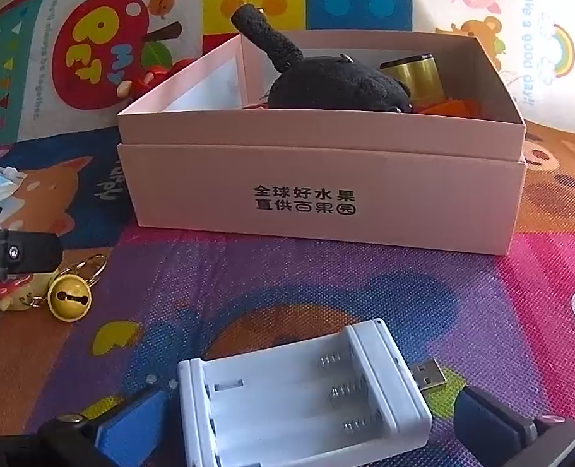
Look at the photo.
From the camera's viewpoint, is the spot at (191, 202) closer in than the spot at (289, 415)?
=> no
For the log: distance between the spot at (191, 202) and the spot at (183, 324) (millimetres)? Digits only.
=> 72
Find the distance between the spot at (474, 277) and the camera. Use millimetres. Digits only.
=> 205
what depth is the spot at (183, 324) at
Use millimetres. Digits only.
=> 198
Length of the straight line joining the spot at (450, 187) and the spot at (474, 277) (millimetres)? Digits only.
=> 43
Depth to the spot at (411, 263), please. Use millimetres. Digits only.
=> 219
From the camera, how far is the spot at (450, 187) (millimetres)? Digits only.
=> 203
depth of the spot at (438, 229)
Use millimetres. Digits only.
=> 217
